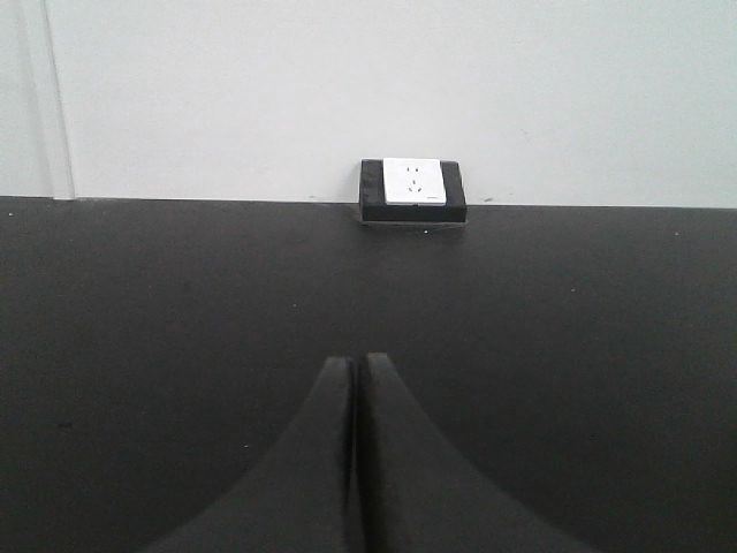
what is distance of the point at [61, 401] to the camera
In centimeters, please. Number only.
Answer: 40.3
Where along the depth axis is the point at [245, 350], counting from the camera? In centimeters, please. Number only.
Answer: 47.3
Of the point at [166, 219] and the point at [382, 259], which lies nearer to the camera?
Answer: point at [382, 259]
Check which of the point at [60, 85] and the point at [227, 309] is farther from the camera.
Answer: point at [60, 85]
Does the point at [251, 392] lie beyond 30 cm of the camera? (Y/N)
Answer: Y.
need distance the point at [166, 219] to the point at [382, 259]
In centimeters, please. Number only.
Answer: 30.9
